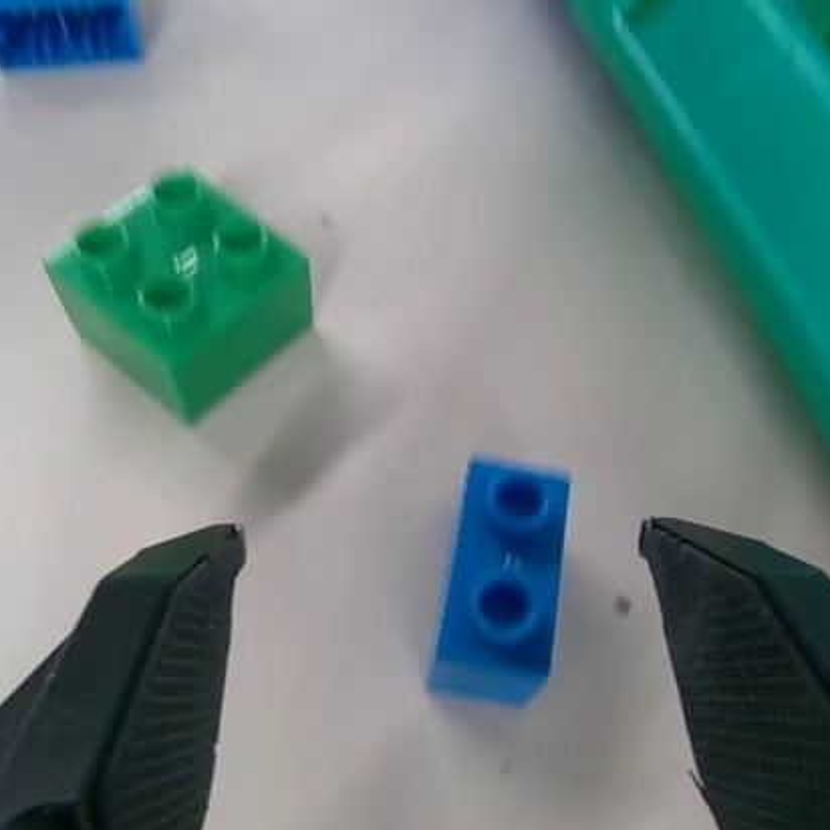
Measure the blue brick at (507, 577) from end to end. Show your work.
Physical size ≈ 3.5 cm
Endpoints: (484, 698), (529, 468)
Apparent size = √((529 − 484)² + (698 − 468)²) = 234 px
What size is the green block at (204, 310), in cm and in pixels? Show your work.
Physical size ≈ 3.7 cm
Endpoints: (118, 203), (253, 371)
Apparent size = √((253 − 118)² + (371 − 203)²) = 216 px
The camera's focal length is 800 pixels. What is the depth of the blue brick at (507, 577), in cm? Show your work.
Distance from the camera = focal length × physical size ÷ apparent size = 800 × 3.5 ÷ 234 = 12.0 cm
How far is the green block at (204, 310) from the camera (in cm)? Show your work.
Distance from the camera = focal length × physical size ÷ apparent size = 800 × 3.7 ÷ 216 = 13.7 cm
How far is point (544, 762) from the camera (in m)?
0.127
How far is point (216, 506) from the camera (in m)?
0.143
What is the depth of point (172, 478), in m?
0.145
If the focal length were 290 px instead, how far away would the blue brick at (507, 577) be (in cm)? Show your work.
Distance from the camera = focal length × physical size ÷ apparent size = 290 × 3.5 ÷ 234 = 4.3 cm
